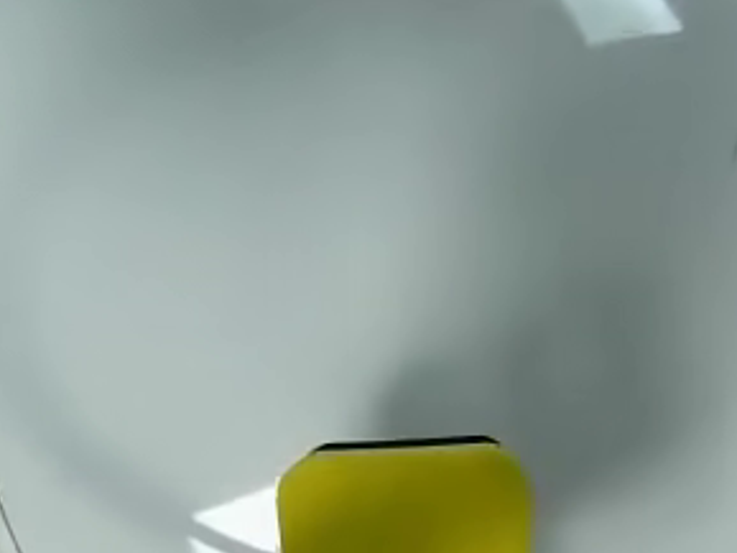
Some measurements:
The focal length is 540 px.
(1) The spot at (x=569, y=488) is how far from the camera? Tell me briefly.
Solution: I'd estimate 15.5 cm.
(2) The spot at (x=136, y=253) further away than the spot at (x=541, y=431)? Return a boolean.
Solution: True
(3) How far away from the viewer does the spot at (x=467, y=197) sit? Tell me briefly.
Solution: I'd say 17.7 cm.
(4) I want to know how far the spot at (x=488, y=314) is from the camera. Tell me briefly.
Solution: Approximately 16.9 cm.
